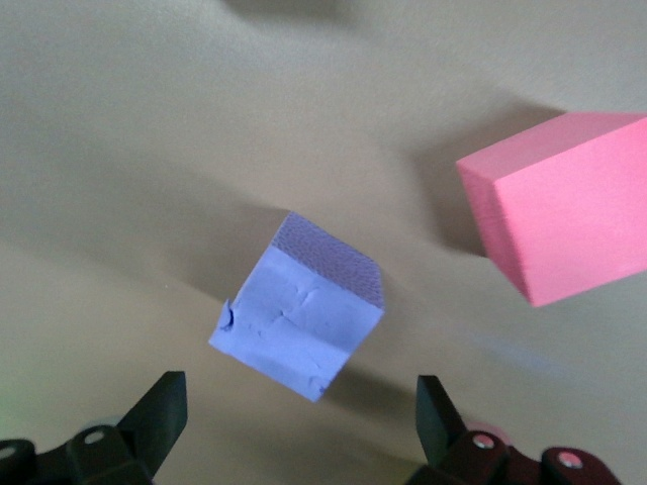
Where along the depth axis is the red block @ (567,217), counting from the camera in cm? Leave out the unit.
Answer:
15.4
I want to know how far the spot at pixel (61,439) is from the camera. I need it in cm. Leave out the unit.
Answer:
29.2
The spot at pixel (70,235) and the spot at pixel (285,330): which one is nearer to the camera?
Answer:
spot at pixel (285,330)
Between the spot at pixel (336,82) and the spot at pixel (576,197), which is further from where the shot was taken?
Answer:
spot at pixel (336,82)
Range to the spot at pixel (30,460) in cm? Leave out the unit.
Answer:
9.8
Along the viewing direction, how far away is the spot at pixel (119,101) in cm? Leave out the unit.
Answer:
20.8
